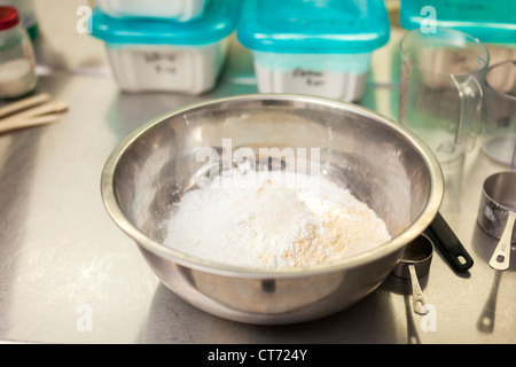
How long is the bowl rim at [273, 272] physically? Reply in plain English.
27.4 cm.
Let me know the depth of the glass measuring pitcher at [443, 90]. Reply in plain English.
Depth: 100.5 cm.
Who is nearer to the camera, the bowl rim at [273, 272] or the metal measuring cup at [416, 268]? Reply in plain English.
It's the bowl rim.
